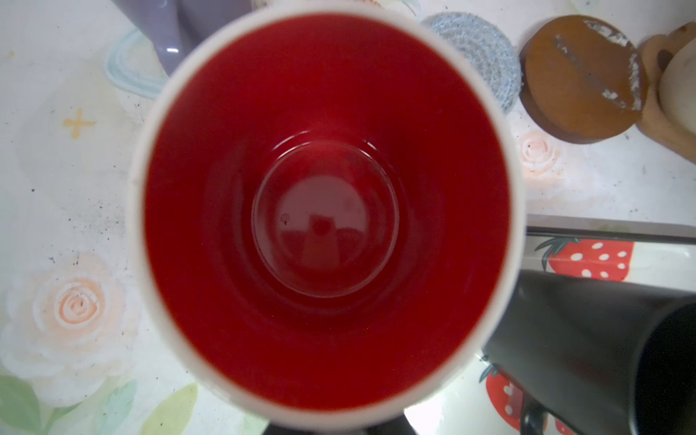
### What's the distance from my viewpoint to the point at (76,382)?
17.5 cm.

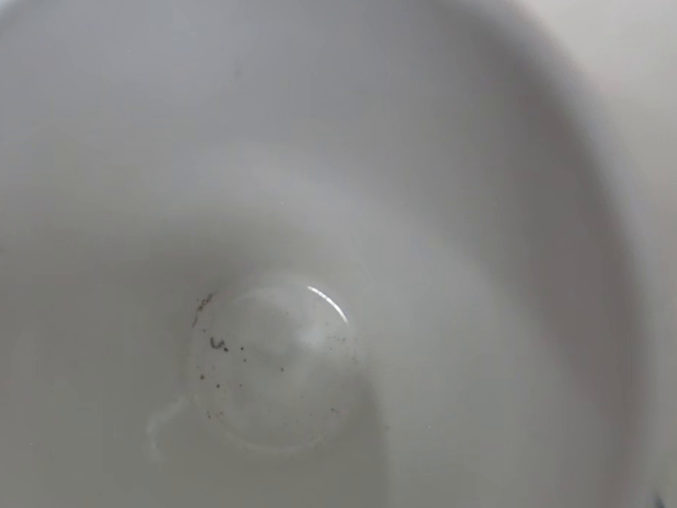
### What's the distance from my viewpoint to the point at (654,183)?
15.9 cm.

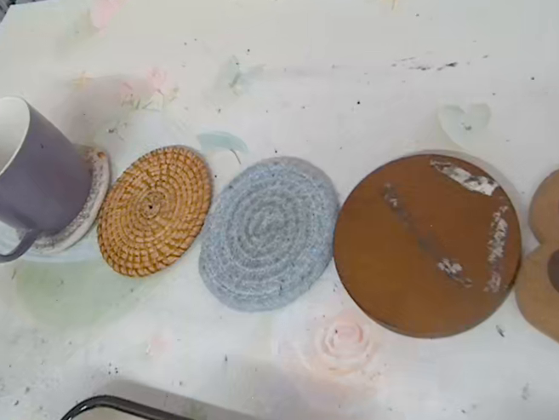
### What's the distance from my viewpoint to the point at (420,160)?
38.5 cm.

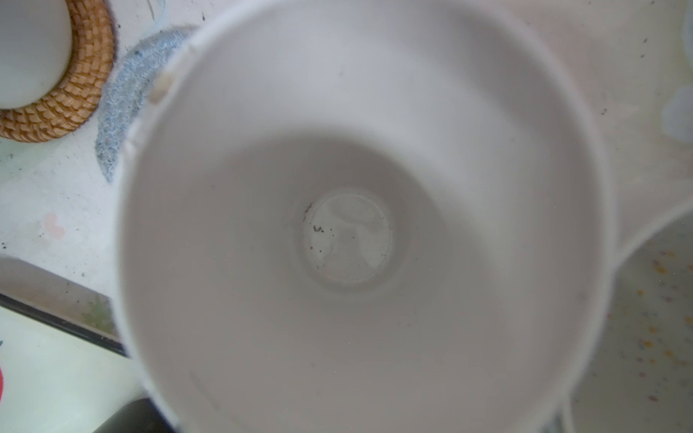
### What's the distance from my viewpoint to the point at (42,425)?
16.1 cm.

